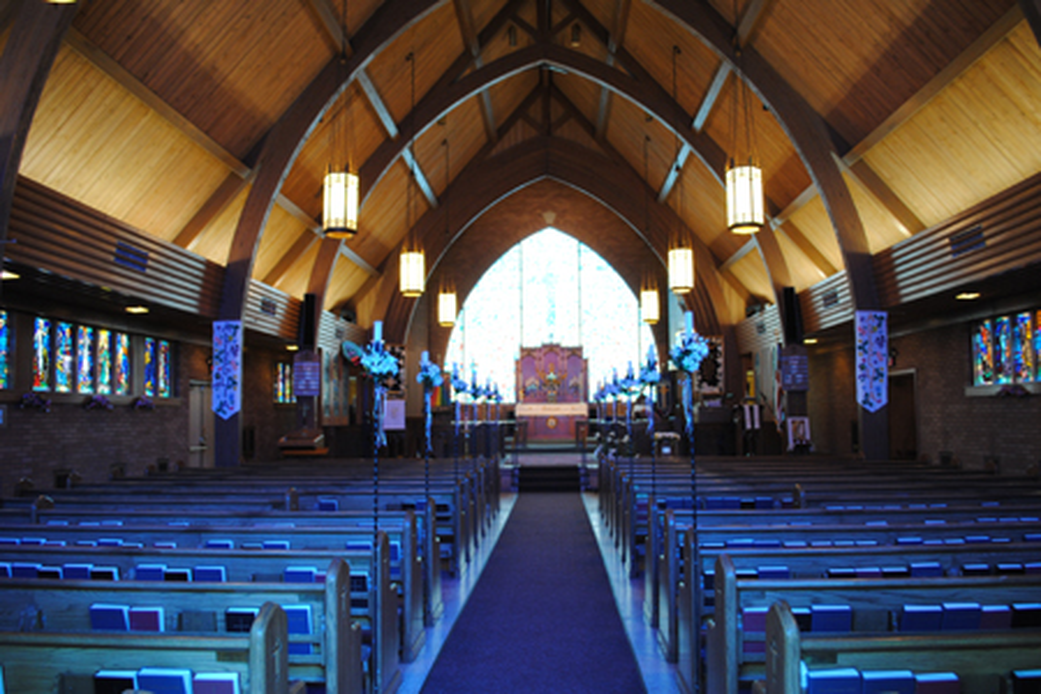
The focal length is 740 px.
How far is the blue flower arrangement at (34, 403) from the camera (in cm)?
885.9
